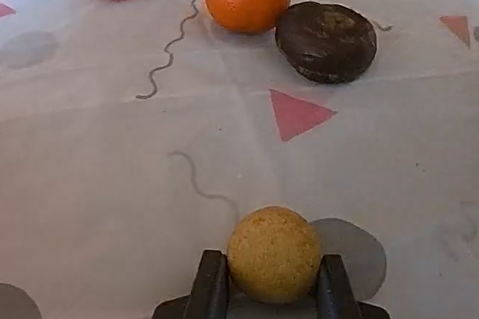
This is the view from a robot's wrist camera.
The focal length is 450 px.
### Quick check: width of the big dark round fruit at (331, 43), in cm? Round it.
About 4 cm.

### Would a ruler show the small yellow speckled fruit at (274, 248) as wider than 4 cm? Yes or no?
No.

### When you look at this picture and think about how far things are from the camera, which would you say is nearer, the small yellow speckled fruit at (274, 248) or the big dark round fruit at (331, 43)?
The small yellow speckled fruit.

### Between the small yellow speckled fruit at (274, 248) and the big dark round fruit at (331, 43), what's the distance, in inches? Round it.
About 4 in.

